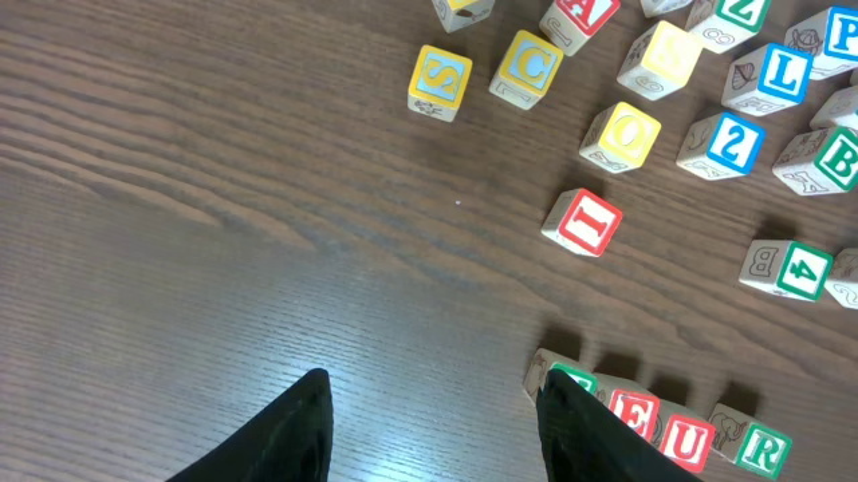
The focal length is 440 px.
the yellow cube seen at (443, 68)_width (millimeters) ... 30
